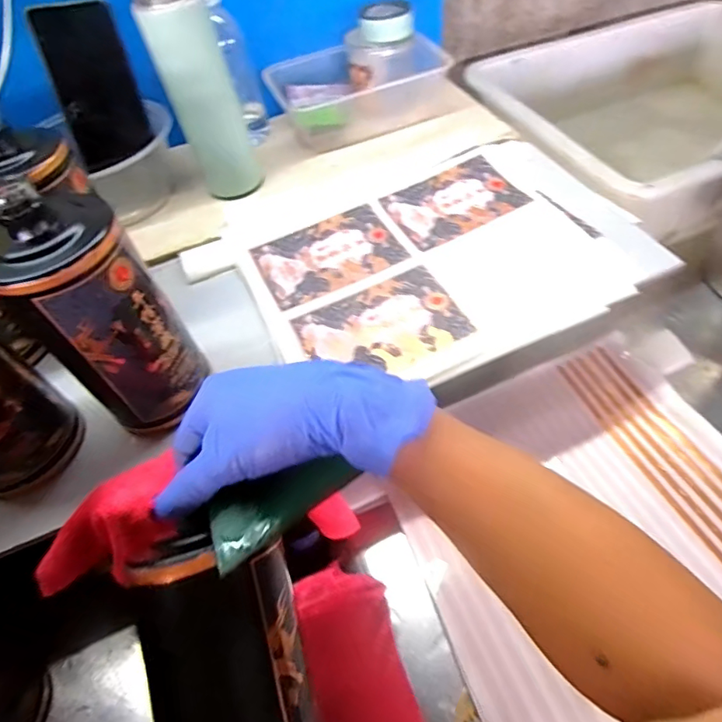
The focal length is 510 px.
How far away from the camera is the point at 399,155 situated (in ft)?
1.894

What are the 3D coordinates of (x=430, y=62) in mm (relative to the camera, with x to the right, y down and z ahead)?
(85, -367, 588)

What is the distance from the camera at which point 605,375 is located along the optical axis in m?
0.510

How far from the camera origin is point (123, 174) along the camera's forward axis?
502 mm

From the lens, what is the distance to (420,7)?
633 millimetres

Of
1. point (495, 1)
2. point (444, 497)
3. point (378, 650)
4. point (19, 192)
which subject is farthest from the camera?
point (495, 1)

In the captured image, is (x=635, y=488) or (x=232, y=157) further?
(x=232, y=157)

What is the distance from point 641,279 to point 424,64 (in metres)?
0.375

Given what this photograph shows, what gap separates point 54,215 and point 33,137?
0.424ft

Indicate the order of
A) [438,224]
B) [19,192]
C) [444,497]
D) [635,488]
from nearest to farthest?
[444,497] → [19,192] → [635,488] → [438,224]

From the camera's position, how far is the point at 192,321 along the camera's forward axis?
0.480m

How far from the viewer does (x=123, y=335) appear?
33.0 centimetres

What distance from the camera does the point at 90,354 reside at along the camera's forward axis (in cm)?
32.8

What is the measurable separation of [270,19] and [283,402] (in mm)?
533

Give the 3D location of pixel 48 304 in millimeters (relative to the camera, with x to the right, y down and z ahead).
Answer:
(-176, -34, 295)

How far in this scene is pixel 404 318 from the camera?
43.5 centimetres

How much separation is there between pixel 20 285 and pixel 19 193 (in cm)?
5.0

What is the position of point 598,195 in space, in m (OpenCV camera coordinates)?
(0.248, -0.173, 0.504)

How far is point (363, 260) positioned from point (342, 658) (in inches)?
12.49

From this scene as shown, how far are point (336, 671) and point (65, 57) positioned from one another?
22.77 inches

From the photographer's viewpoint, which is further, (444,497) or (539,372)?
(539,372)

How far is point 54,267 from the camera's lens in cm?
28.6

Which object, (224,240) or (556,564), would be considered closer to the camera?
(556,564)
